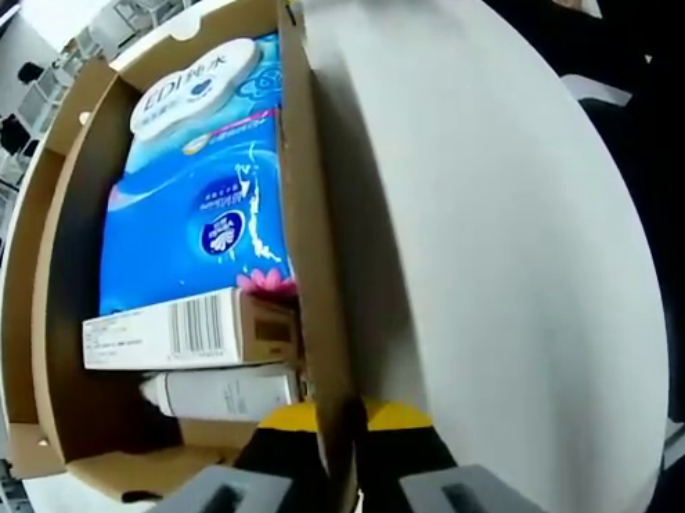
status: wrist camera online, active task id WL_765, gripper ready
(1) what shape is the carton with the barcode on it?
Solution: it's a long rectangular box.
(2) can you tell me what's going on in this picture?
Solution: a gripper with yellow-tipped fingers is at the edge of an open cardboard box holding blue packs, a white carton and a white tube on a white table.
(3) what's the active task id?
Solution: it's WL_765
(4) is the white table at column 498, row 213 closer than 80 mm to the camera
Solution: no
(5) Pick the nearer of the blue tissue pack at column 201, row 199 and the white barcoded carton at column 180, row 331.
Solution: the white barcoded carton
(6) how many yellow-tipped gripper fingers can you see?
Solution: two of them
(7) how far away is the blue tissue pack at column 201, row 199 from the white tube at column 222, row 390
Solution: 94 mm
